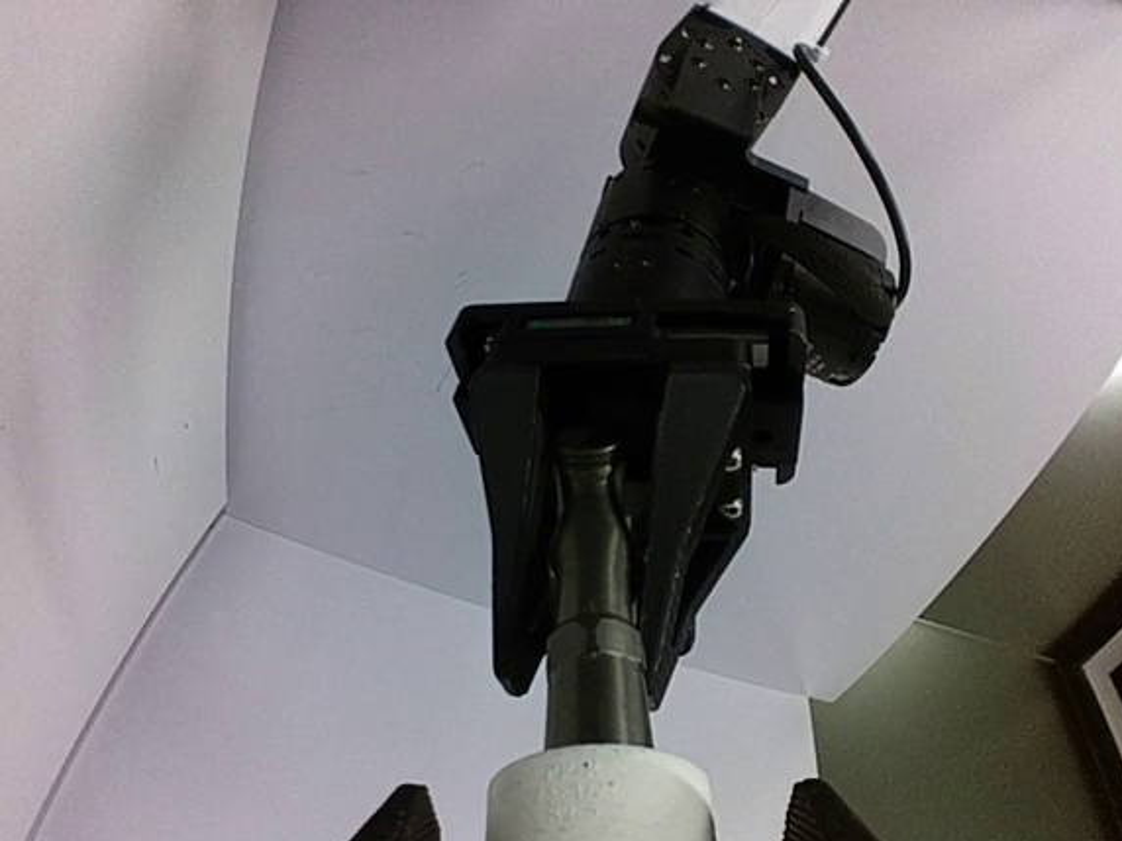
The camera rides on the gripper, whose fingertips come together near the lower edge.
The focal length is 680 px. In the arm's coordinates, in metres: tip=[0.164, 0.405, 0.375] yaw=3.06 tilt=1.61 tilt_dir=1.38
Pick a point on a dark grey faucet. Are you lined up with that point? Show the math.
Dark grey faucet: at (595, 591)
Going straight down, the gripper lands at: (511, 785)
Error right in the image ≈ -0.002 m
Error up in the image ≈ -0.050 m, ignoring height (the point only appears above the landing spot because of the viewpoint)
Image right, in the arm's axes = (cos(yaw), sin(yaw)) = (cos(3.06), sin(3.06)) = (-0.997, 0.082)
Image up, in the arm's axes = (-sin(yaw), cos(yaw)) = (-0.082, -0.997)
Move = error right · image right + error up · image up = -0.002 · (-0.997, 0.082) + (-0.050) · (-0.082, -0.997) = (0.006, 0.050) m
Goal = tip + move = (0.164, 0.405) + (0.006, 0.050) = (0.170, 0.455) m
Distance to move = √(0.006² + 0.050²) = 0.050 m
Lined up (within 0.02 m)? 0.050 ≥ 0.02, so no
